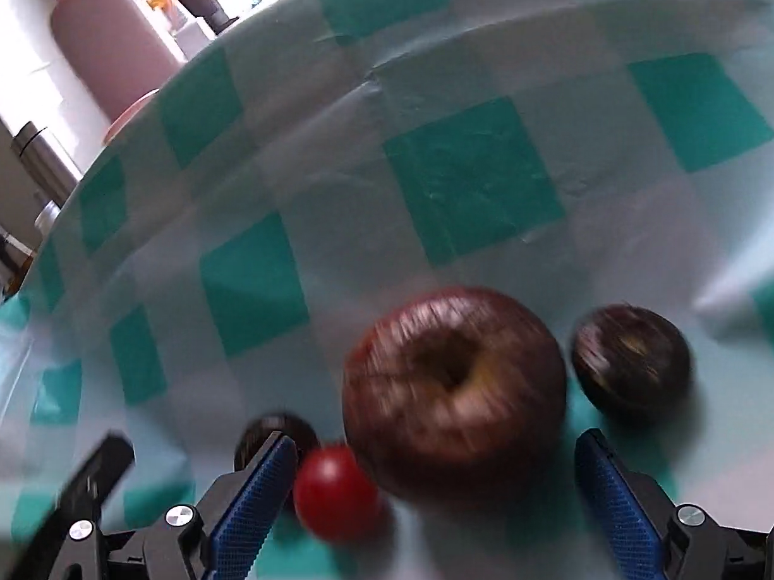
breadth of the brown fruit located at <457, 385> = 5.9 centimeters.
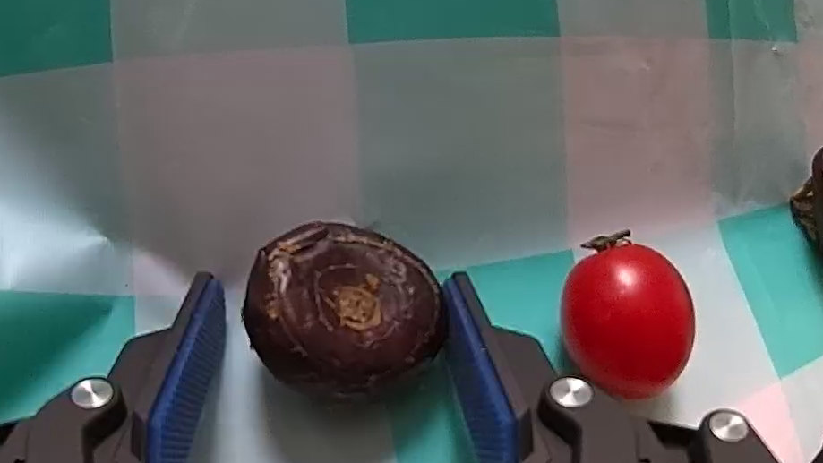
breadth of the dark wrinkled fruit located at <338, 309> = 4.0 centimeters.
